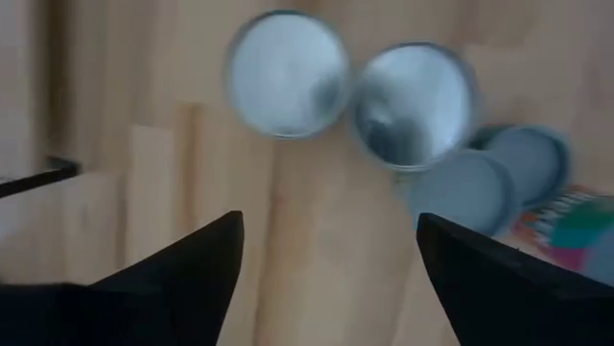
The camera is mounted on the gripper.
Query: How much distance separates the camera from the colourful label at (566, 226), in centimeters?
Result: 21.0 centimeters
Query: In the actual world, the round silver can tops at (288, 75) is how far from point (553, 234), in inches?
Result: 8.5 inches
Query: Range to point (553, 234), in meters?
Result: 0.219 meters
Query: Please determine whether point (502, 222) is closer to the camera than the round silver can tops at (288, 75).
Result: Nope
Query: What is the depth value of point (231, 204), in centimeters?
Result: 28.2 centimeters
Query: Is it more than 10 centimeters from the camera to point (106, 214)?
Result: Yep
